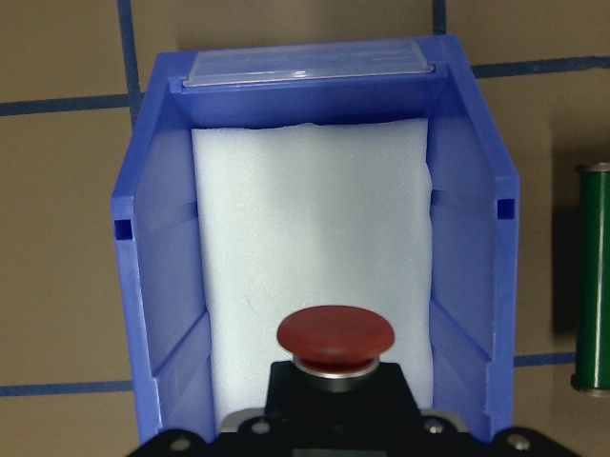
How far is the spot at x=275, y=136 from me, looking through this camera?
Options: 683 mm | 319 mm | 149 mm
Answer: 319 mm
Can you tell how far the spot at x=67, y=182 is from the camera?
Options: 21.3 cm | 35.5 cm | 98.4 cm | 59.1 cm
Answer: 35.5 cm
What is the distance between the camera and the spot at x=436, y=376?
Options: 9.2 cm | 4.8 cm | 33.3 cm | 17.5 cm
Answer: 33.3 cm
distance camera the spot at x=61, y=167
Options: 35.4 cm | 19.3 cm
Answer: 35.4 cm
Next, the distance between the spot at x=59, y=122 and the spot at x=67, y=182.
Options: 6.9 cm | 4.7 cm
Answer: 4.7 cm
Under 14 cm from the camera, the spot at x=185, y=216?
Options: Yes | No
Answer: No
